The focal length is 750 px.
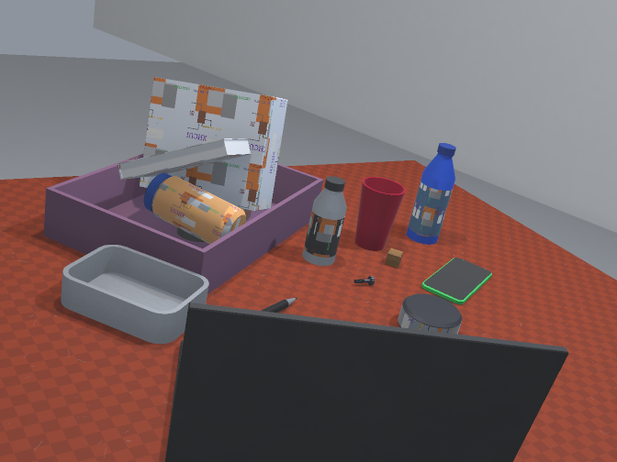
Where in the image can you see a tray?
[135,285]

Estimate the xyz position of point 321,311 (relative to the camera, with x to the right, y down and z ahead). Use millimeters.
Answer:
(19, 112, 1041)

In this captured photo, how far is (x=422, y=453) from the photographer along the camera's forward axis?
70.5 cm

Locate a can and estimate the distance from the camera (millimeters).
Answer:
(430, 313), 1019 millimeters

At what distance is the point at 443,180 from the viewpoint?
4.150 feet

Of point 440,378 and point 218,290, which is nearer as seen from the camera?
point 440,378

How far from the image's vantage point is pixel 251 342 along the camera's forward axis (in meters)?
0.617

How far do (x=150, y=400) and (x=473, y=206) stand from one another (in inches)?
36.14

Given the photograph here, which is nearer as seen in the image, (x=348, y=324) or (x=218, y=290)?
(x=348, y=324)

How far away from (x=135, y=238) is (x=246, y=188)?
0.202 meters

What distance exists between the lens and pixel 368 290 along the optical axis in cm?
112.2

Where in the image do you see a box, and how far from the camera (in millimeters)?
(213, 120), 1148 millimeters

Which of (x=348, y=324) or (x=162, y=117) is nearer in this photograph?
(x=348, y=324)

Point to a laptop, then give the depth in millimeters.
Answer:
(350, 391), 655 millimeters

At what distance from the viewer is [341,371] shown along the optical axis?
641 millimetres

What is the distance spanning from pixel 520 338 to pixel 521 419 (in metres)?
0.405

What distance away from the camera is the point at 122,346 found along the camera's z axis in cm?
88.1

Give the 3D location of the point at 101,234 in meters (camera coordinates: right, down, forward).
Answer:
(-0.283, 0.004, 1.035)

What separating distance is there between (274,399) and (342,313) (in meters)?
0.401

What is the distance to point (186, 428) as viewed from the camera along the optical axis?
0.669 m

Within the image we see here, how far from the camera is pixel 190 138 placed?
116.4 cm
